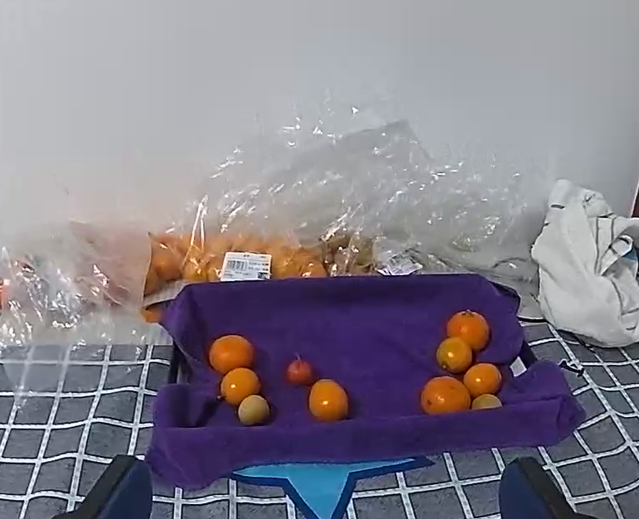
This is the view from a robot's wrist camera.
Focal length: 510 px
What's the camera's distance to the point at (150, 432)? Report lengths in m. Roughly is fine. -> Around 0.39 metres.
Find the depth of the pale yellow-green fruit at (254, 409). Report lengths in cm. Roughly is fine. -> That's 39 centimetres.
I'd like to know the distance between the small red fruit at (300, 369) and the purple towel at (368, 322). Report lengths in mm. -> My estimate is 116 millimetres.
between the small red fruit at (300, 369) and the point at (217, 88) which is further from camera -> I'd go with the point at (217, 88).
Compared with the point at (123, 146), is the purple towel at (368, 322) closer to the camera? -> yep
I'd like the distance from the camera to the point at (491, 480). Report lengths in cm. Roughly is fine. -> The camera is 35 centimetres from the point at (491, 480).
